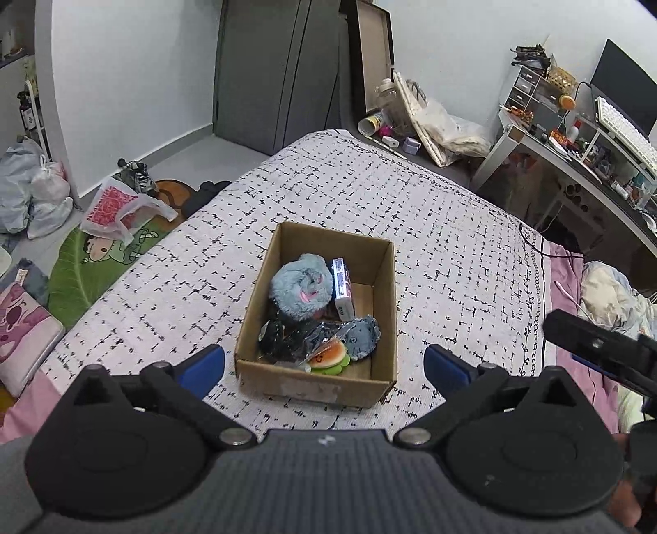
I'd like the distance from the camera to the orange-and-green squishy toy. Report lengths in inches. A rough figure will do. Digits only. 13
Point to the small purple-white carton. (343, 293)
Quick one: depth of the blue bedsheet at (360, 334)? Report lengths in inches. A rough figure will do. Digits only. Not in this picture
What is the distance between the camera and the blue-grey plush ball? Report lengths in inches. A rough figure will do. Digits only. 14
